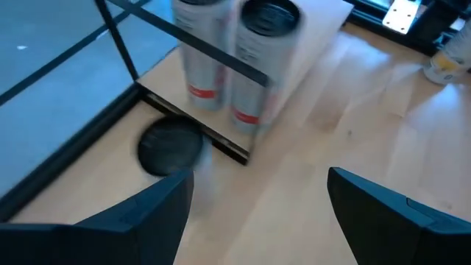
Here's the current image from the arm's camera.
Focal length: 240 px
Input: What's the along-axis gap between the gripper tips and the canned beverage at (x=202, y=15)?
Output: Around 12.6 cm to go.
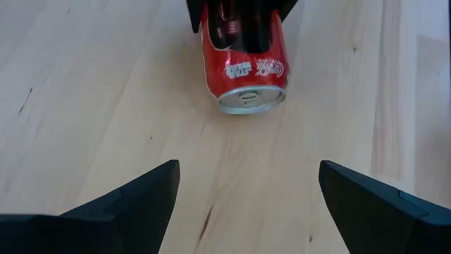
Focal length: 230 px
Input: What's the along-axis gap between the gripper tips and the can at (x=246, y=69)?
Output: Around 6.4 cm to go.
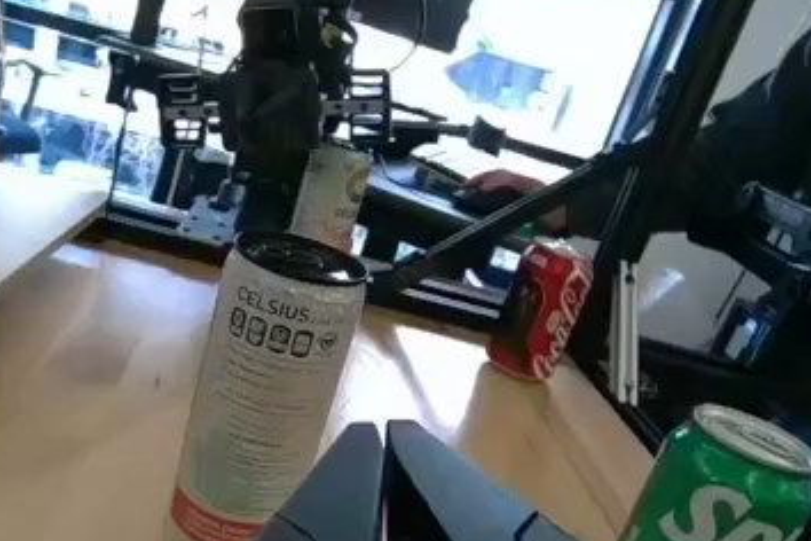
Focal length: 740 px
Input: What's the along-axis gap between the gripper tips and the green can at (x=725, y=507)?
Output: Around 17.6 cm to go.
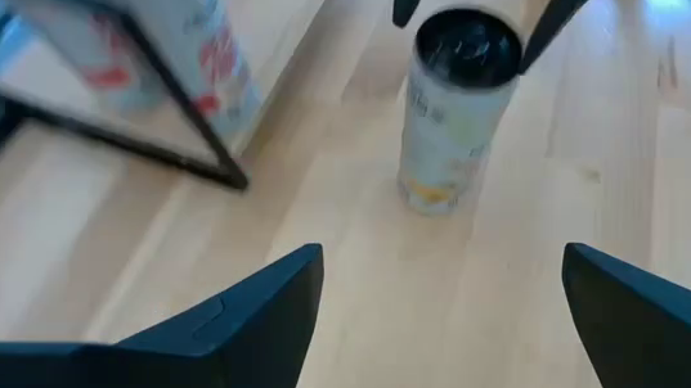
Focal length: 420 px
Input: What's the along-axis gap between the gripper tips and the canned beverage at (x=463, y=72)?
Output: Around 10.9 cm to go.
